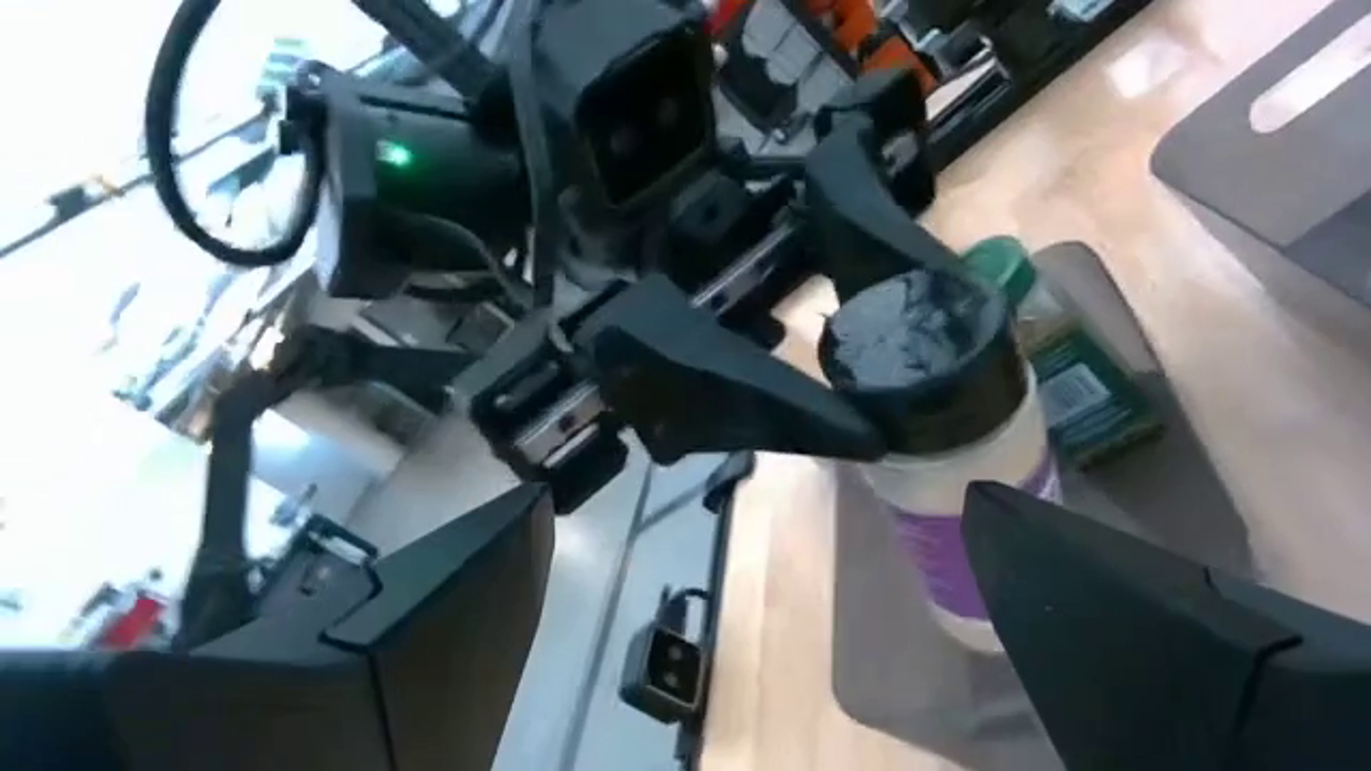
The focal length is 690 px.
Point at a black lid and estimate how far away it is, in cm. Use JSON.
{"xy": [922, 363], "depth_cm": 14.9}
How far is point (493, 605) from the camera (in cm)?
8.3
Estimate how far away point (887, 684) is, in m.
0.244
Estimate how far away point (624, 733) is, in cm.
196.7
